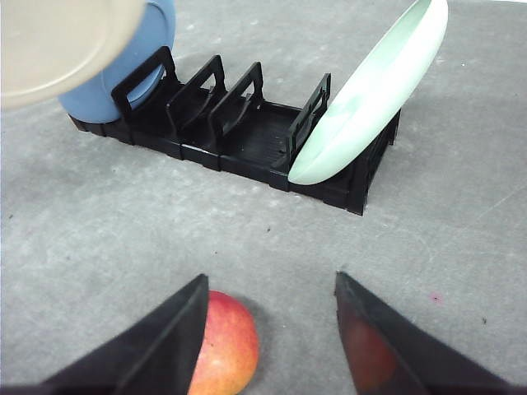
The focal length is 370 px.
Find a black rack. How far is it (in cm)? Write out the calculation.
Location: (248, 136)
Edges: (220, 169), (252, 64)
Size in the image = sqrt((252 - 220)^2 + (169 - 64)^2) = 110 px
Real size ≈ 12.3 cm
Distance = focal length * real size / size in the image = 370 * 12.3 / 110 = 41.4 cm
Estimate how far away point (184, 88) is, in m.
0.407
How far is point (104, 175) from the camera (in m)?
0.445
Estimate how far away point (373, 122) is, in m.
0.252
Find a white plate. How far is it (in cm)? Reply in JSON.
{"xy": [59, 43], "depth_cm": 31.1}
